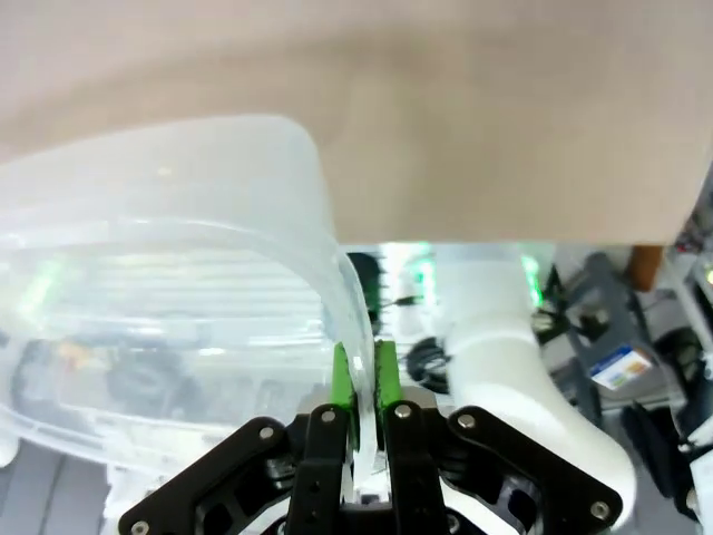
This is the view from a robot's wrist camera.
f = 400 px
The distance separating the surface at (x=637, y=398) and the surface at (x=637, y=247) is roughly 46 inches.
The direct distance between the surface at (x=48, y=502) and the surface at (x=433, y=353) works out to 136 inches.
The camera is separated from the surface at (x=470, y=436) by 4 inches.
A string stretched from the surface at (x=254, y=441) to the surface at (x=470, y=436) would measure 2 inches.
As far as I can tell, the surface at (x=433, y=353) is 28 inches from the camera.
The z-distance from the camera to the surface at (x=637, y=247) is 57 inches.
From the viewpoint of this photo, the surface at (x=48, y=502) is 86 inches away.
